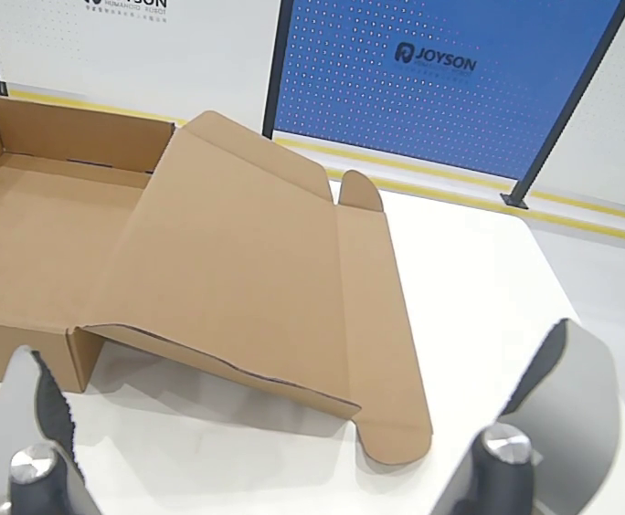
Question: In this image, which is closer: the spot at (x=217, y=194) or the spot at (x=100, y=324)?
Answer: Of the spot at (x=100, y=324) and the spot at (x=217, y=194), the one nearer the lens is the spot at (x=100, y=324).

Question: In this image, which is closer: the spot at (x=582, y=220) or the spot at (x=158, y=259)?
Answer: Of the spot at (x=158, y=259) and the spot at (x=582, y=220), the one nearer the lens is the spot at (x=158, y=259).

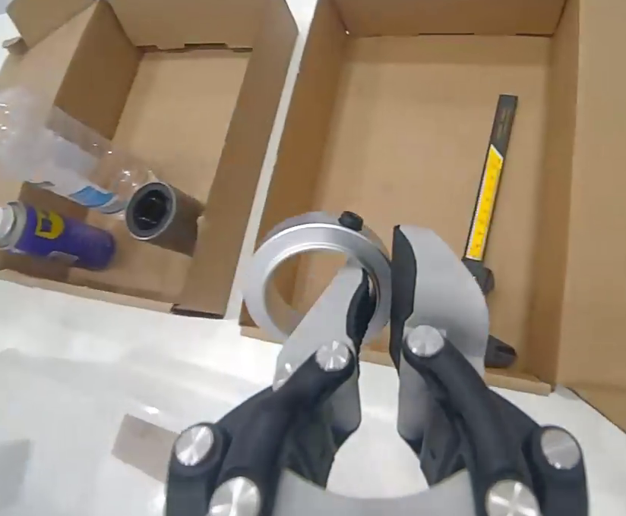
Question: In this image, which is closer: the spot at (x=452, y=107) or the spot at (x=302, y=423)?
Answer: Of the spot at (x=302, y=423) and the spot at (x=452, y=107), the one nearer the lens is the spot at (x=302, y=423).

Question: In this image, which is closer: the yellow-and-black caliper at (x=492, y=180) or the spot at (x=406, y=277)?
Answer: Of the spot at (x=406, y=277) and the yellow-and-black caliper at (x=492, y=180), the one nearer the lens is the spot at (x=406, y=277).

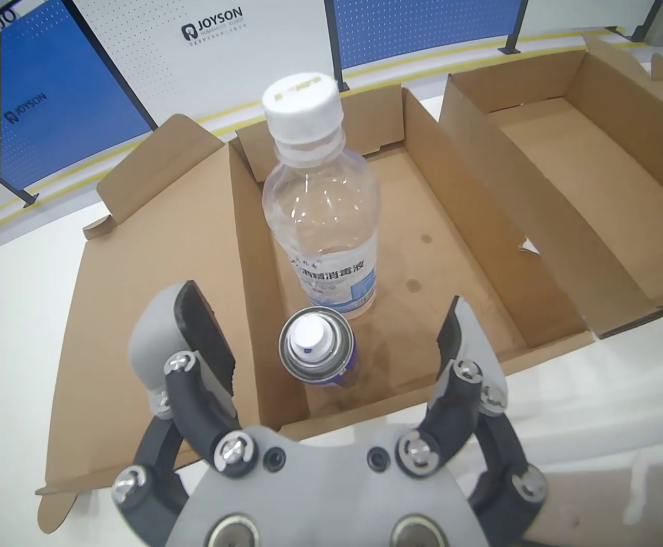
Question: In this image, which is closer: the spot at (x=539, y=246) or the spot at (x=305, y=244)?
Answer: Of the spot at (x=305, y=244) and the spot at (x=539, y=246), the one nearer the lens is the spot at (x=305, y=244).

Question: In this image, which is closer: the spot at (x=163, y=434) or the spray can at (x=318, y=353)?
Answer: Of the spray can at (x=318, y=353) and the spot at (x=163, y=434), the one nearer the lens is the spot at (x=163, y=434).

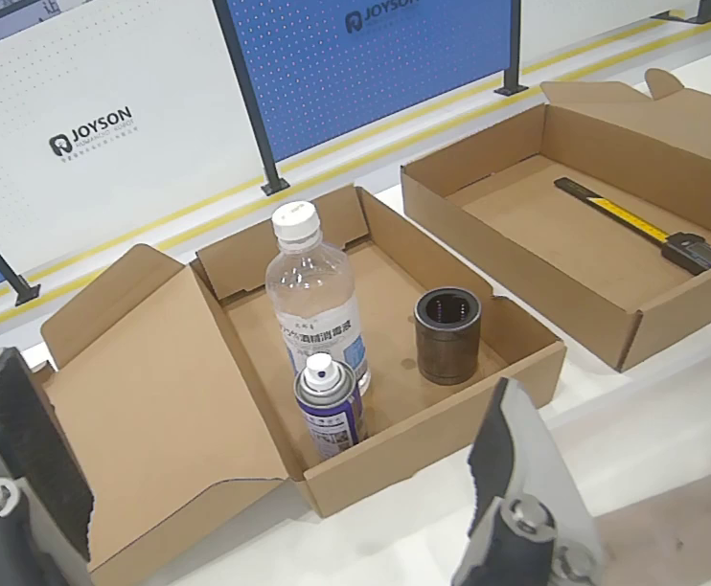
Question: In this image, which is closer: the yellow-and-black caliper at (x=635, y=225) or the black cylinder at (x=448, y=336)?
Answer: Of the black cylinder at (x=448, y=336) and the yellow-and-black caliper at (x=635, y=225), the one nearer the lens is the black cylinder.

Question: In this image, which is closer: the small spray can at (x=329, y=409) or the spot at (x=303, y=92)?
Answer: Of the spot at (x=303, y=92) and the small spray can at (x=329, y=409), the one nearer the lens is the small spray can at (x=329, y=409).

